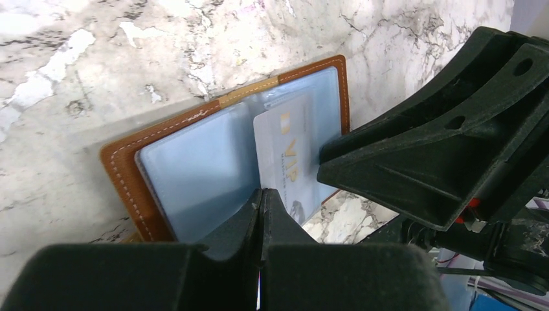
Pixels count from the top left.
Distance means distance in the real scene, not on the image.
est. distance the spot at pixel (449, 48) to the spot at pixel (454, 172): 0.25 meters
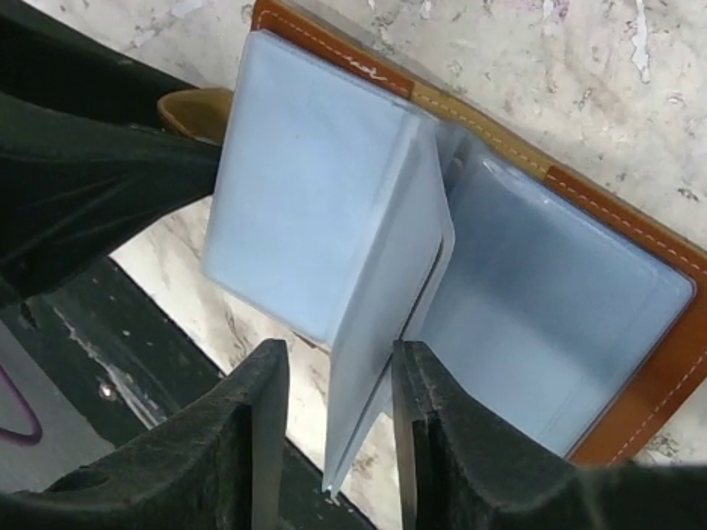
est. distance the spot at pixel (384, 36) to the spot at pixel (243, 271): 0.09 meters
